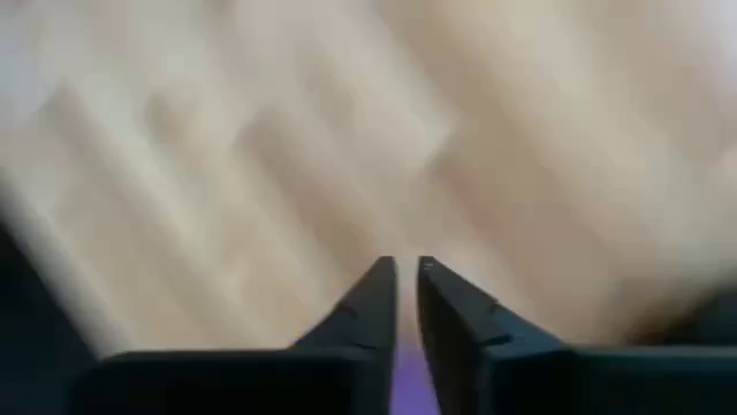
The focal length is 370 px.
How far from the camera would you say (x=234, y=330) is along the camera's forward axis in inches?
11.67

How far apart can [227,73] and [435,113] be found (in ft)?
0.516

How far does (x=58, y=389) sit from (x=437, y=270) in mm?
403

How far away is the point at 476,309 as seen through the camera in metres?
0.072

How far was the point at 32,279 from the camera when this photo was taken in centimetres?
32.1

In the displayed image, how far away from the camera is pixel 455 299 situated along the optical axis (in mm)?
77

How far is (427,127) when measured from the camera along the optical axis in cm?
26.1

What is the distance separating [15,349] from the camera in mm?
329

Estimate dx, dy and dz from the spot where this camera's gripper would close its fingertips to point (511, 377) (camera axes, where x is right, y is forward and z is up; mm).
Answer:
(8, -59, -4)

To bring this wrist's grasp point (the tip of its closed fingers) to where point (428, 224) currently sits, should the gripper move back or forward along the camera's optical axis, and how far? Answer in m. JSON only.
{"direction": "forward", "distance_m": 0.158}

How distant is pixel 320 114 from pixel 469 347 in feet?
0.763

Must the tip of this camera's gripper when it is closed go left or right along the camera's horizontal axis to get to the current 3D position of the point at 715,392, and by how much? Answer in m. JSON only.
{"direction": "right", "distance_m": 0.022}

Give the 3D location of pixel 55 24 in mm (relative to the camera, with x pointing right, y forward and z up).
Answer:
(-254, 294, 145)

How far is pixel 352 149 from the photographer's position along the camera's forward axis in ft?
0.885

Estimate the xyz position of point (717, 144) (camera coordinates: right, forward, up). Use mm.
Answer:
(217, 235, 40)

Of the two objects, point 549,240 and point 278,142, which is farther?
point 278,142

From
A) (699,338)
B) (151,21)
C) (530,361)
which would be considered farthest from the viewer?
(151,21)

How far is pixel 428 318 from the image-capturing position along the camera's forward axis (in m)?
0.092

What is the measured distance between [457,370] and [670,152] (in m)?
0.251

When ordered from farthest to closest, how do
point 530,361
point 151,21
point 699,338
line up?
point 151,21, point 699,338, point 530,361

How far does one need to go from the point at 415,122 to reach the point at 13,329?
1.279 ft

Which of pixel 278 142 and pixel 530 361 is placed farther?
pixel 278 142

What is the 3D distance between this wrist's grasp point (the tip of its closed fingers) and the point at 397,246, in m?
0.163

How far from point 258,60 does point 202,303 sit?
0.194 m

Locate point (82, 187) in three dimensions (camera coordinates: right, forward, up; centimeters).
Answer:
(-24.1, 30.5, 1.7)

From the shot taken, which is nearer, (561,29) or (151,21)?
(561,29)

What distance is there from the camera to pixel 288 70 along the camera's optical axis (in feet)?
0.890
